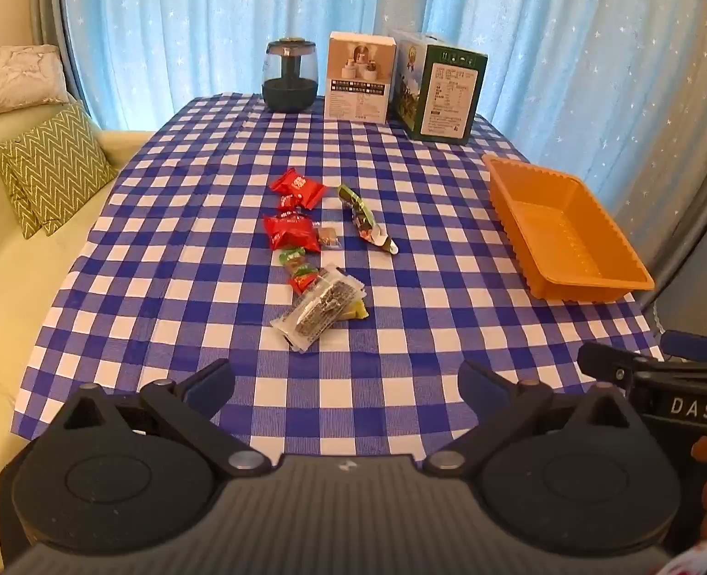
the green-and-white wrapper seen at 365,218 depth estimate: 40.9 centimetres.
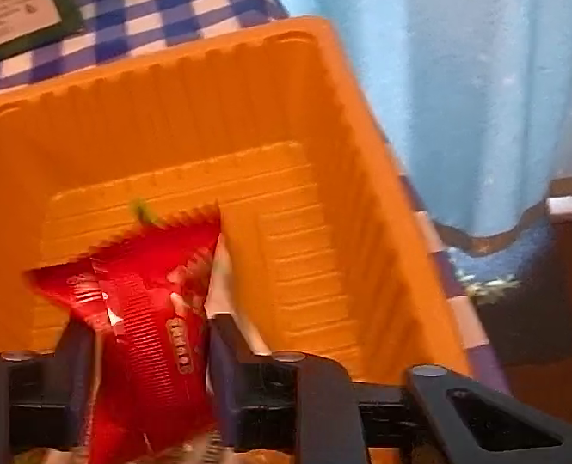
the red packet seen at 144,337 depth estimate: 12.8 centimetres.
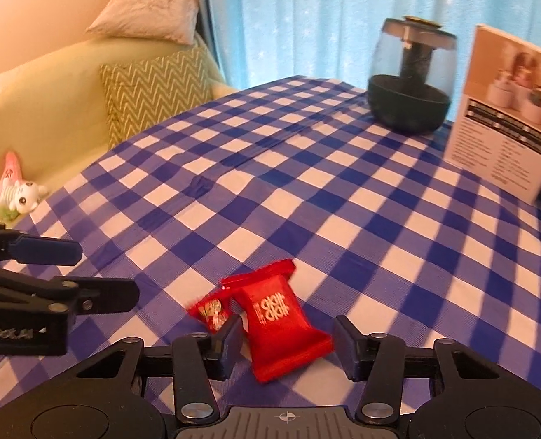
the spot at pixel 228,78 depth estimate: 125.7 centimetres.
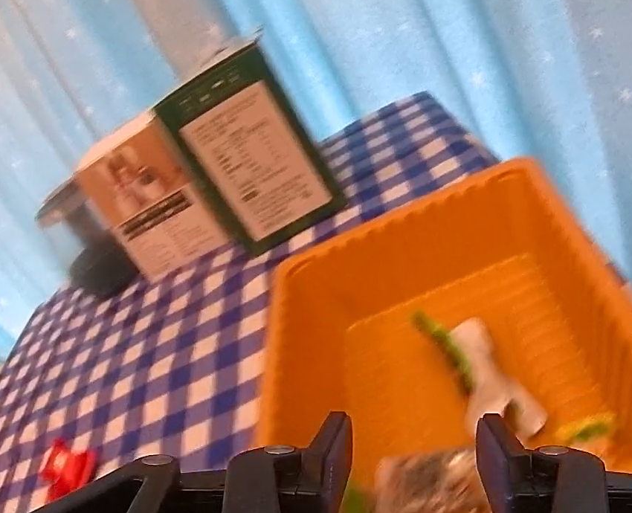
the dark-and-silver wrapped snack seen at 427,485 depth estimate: 26.8 centimetres.
